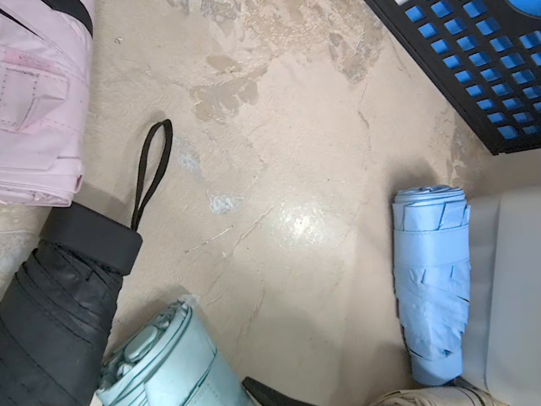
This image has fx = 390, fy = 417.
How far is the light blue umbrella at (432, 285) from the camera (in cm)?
33.3
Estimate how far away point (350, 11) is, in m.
0.353
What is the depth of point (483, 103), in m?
0.400
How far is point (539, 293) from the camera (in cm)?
32.0
